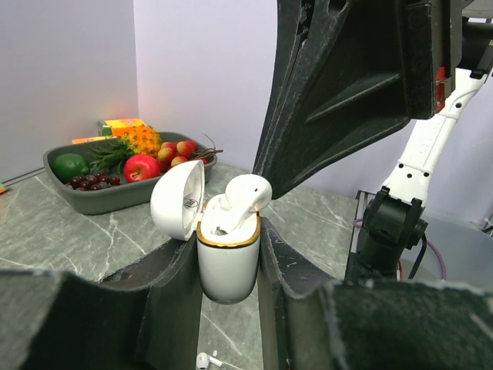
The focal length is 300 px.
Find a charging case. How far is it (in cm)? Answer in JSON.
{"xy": [228, 257], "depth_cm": 9.9}
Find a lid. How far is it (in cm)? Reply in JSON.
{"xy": [177, 198], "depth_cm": 9.8}
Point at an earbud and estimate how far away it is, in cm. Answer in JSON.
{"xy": [249, 192], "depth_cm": 11.8}
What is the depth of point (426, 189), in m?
0.436
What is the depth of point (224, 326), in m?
0.405
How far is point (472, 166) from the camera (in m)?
0.674
